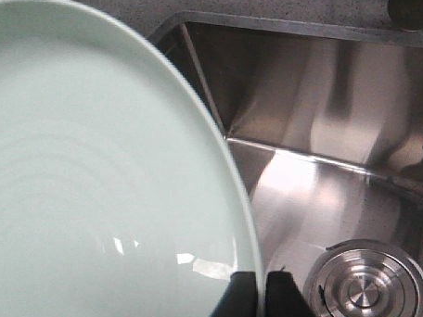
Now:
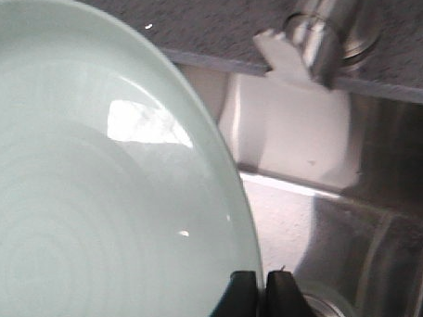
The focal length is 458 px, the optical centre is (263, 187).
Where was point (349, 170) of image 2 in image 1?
[418, 146]
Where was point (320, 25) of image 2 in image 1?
out of view
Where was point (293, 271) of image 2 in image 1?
[362, 235]
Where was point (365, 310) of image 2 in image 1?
out of view
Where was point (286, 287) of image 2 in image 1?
on the gripper
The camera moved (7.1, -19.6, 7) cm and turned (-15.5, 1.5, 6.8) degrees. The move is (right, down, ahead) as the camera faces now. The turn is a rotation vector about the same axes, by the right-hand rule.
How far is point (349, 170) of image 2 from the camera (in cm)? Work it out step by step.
Match in image 1: (418, 146)
Lens distortion: small
With the camera's turn undone = (418, 146) rotated by (15.5, -1.5, -6.8) degrees = (401, -3)
Shift in y = -3 − 170 = -173 px
Pixels from centre = -3 − 187 = -190 px
Depth = (focal length × move down − pixels from centre × move ahead) / shift = (458 × (-19.6) − (-190) × 7) / (-173) = (-8976.8 − (-1330)) / (-173) = -7646.8 / (-173) = 44.2 cm
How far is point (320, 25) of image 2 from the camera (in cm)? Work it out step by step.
Match in image 1: out of view, so can't triangulate
Depth by eye ≈ 25.8 cm
